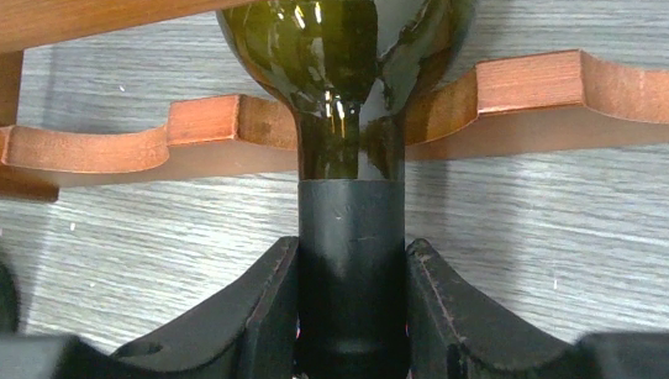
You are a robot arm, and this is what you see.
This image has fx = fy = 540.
Q1. Looking at this photo, is point 591,68 farther from the camera than point 607,261? Reply YES or NO.
A1. NO

Q2. Does point 90,167 appear closer to the camera than point 469,209 in this picture? Reply YES or NO.
A2. NO

Q3. I want to know how far point 352,100 is from the camera. Report lengths in mm.
A3. around 120 millimeters

Q4. How far off is point 425,166 from point 607,261? Report lengths in mm.
A4. around 63 millimeters

